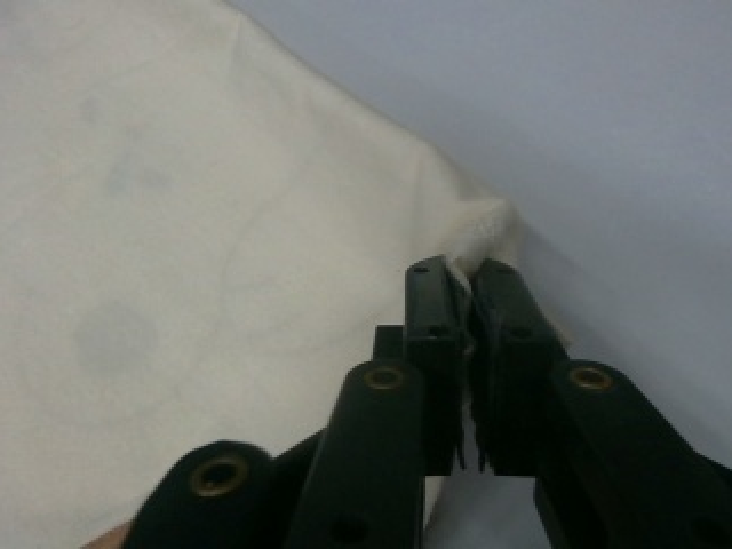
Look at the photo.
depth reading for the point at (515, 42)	16.2cm
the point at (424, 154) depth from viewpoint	14.7cm
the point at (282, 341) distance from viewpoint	13.2cm
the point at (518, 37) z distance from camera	16.3cm
